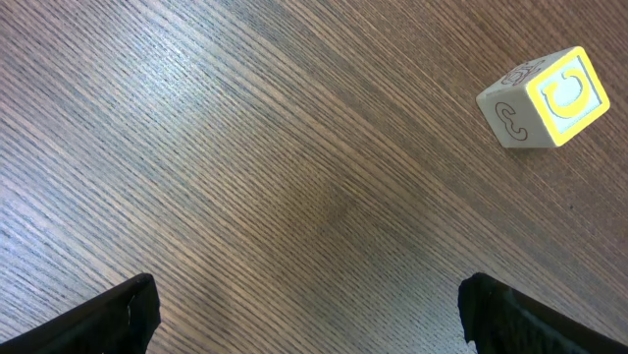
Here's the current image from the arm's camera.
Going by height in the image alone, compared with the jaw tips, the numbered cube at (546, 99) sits higher.
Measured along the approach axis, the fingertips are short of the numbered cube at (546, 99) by 57 mm.
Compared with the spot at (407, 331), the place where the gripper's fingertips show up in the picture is higher.
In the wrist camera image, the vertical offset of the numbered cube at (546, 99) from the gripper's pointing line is 44 mm up.
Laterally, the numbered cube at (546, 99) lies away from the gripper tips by 93 mm to the right.
